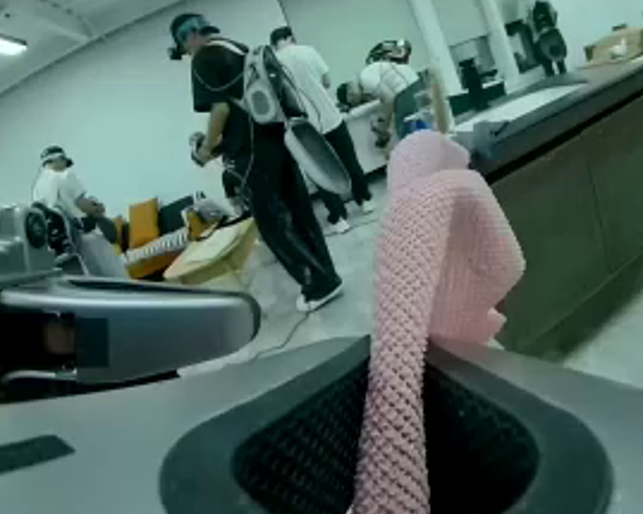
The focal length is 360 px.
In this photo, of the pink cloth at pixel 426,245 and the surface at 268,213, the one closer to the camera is the pink cloth at pixel 426,245.
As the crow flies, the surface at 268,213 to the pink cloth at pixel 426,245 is 185 centimeters.
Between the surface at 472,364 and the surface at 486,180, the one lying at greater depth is the surface at 486,180.
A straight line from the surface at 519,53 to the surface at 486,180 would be 439 centimeters long.
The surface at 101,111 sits 359 centimeters from the camera.
